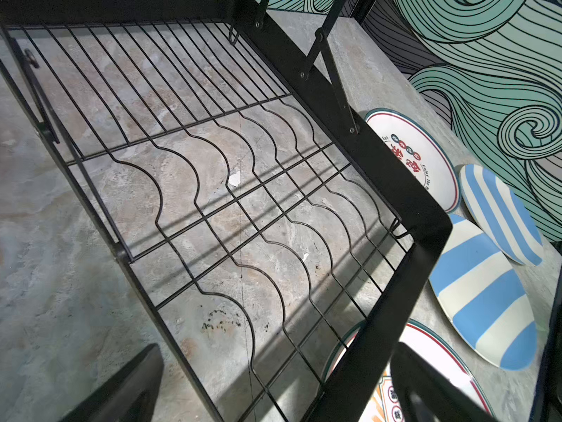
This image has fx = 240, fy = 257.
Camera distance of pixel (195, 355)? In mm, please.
174 mm

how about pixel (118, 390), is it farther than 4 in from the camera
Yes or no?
No

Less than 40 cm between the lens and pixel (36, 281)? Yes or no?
Yes

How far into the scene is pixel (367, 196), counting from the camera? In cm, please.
32.4 cm

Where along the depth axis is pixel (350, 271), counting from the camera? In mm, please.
259 mm

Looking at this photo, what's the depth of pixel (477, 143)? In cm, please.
59.1 cm

